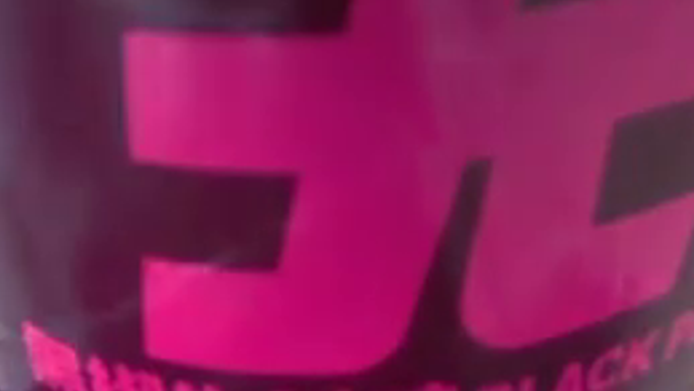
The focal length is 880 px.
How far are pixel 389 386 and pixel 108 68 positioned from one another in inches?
0.98

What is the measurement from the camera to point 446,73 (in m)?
0.044

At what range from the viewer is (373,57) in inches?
1.72

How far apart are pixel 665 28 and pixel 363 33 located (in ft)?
0.051

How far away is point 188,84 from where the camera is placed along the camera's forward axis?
4.4 cm

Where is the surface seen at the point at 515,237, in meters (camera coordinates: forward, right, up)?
(0.050, 0.009, -0.002)

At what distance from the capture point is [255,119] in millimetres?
45

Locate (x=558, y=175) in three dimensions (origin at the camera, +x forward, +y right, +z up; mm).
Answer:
(49, 11, 1)

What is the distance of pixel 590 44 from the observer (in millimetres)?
46

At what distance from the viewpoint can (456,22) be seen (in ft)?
0.142

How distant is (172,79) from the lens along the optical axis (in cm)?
4.4

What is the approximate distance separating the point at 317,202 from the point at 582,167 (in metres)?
0.014

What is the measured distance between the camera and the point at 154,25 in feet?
0.141

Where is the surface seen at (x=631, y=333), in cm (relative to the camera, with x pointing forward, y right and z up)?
(5.7, 1.8, -0.9)

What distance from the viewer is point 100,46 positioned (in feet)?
0.143

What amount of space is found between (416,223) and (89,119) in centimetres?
1.8

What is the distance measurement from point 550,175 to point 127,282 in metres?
0.025
